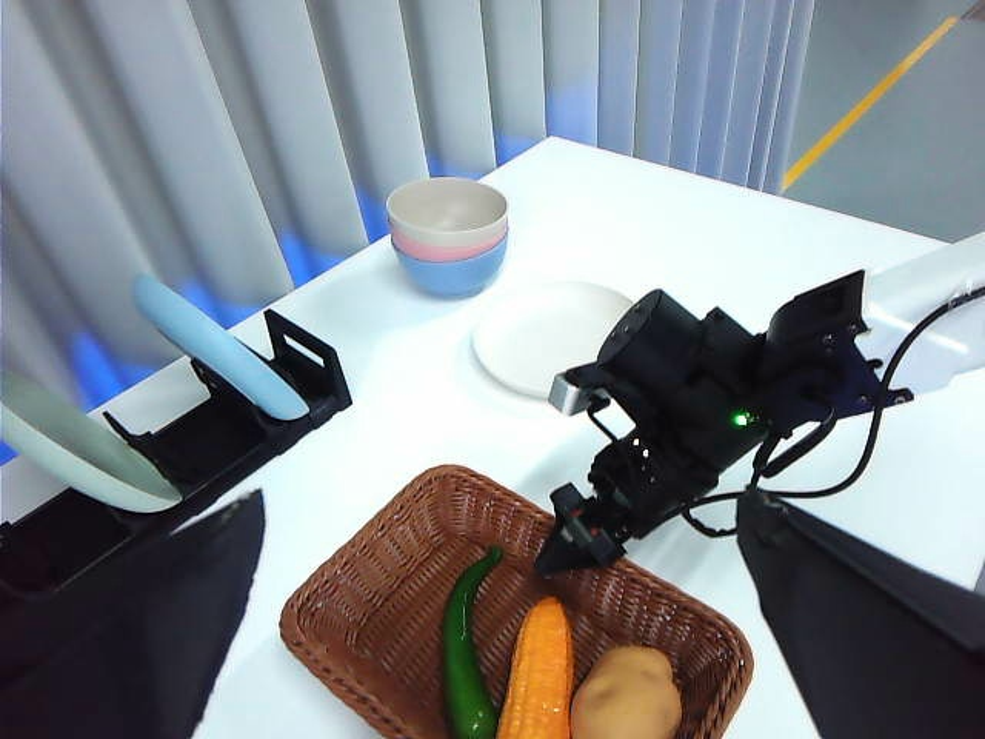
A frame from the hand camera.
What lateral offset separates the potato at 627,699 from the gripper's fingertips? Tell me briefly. Approximately 8 cm to the right.
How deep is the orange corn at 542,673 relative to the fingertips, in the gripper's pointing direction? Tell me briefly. Roughly 26 cm ahead of the tips.
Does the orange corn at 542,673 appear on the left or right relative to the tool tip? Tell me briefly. Right, judging by the image.
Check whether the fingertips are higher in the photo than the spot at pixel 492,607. Yes.
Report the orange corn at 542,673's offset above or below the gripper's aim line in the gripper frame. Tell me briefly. Estimate: 29 cm down.
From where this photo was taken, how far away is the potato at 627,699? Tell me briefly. About 44 cm from the camera.
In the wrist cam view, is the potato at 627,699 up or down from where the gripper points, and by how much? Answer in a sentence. The potato at 627,699 is 28 cm down.
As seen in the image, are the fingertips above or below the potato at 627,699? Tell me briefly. In the image, the fingertips are above the potato at 627,699.
